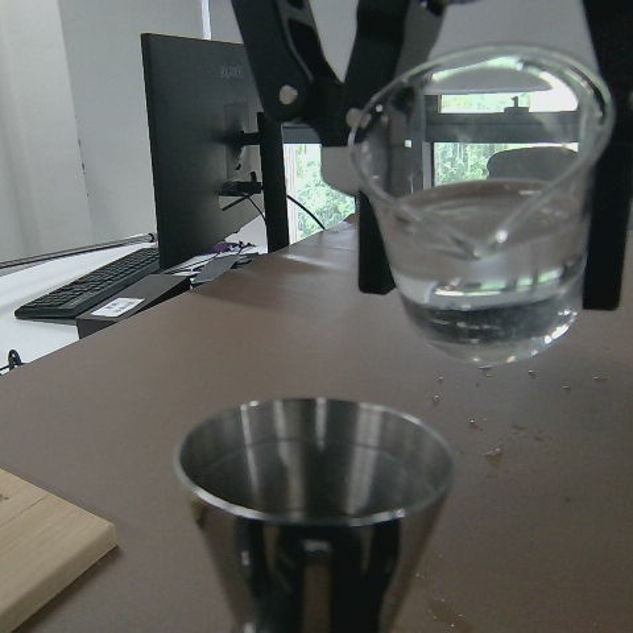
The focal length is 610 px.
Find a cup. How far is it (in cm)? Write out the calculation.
Position in the image: (475, 150)
Edges: (442, 350), (496, 46)
Apparent span = sqrt((496 - 442)^2 + (350 - 46)^2) = 309 px
True span: about 6.7 cm
Distance = focal length * true span / apparent span = 610 * 6.7 / 309 = 13.2 cm
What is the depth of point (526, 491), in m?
0.423
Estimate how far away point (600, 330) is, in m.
0.671
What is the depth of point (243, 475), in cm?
23.6
